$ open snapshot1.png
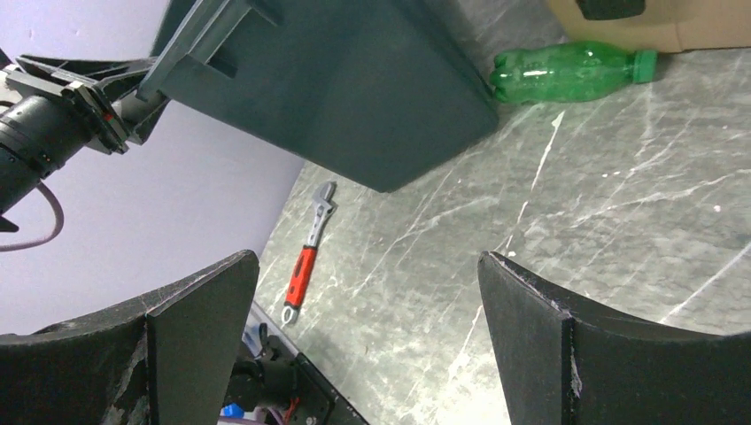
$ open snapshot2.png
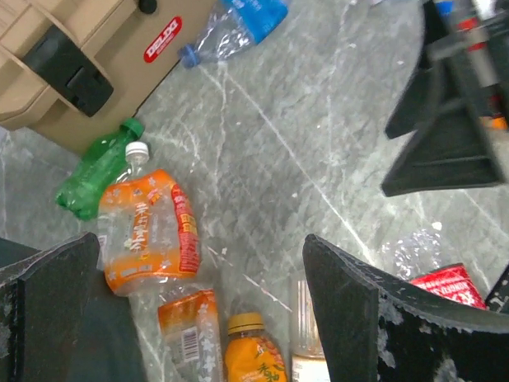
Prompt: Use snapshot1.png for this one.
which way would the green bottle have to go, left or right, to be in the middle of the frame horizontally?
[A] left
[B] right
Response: A

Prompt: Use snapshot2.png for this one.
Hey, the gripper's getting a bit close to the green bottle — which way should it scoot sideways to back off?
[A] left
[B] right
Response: B

